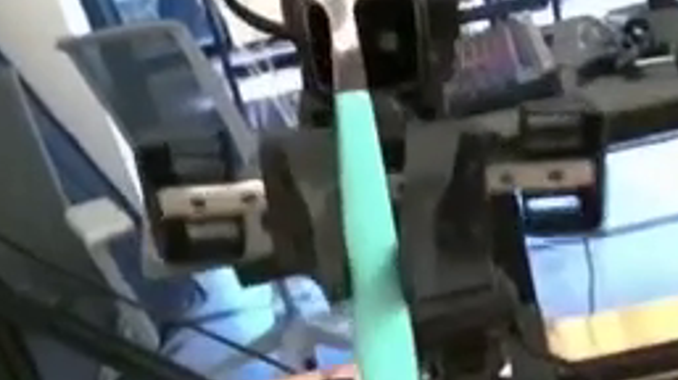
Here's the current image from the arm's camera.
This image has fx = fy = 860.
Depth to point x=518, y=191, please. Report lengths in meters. About 0.354 m from the camera.
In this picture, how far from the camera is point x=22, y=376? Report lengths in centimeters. That's 70.9 cm.
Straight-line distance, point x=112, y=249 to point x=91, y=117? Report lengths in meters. About 1.770 m.
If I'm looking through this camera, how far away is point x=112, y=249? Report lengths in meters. It's about 1.923 m away.
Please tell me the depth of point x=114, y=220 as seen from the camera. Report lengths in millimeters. Close to 1884 mm.
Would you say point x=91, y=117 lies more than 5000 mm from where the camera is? no
